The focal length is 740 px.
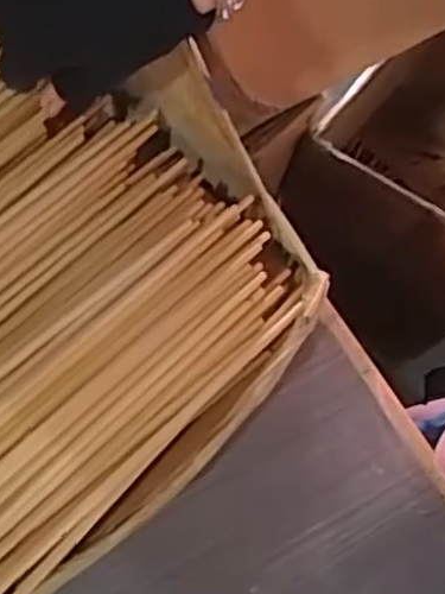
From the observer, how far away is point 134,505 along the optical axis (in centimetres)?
37.4

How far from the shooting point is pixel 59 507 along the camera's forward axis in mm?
360

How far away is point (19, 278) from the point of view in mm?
398

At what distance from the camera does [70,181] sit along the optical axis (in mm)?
428

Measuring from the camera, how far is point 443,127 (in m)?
1.228

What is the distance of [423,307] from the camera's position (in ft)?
3.405

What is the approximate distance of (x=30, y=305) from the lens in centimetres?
39.2

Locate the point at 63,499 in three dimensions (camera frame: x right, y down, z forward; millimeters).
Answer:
(-81, 103, 362)

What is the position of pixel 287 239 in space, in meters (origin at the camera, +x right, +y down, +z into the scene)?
(0.036, -0.032, 0.452)

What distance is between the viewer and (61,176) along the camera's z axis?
0.427 metres

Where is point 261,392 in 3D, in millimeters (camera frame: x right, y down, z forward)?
(19, 52, 403)

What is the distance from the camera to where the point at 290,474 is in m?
0.430
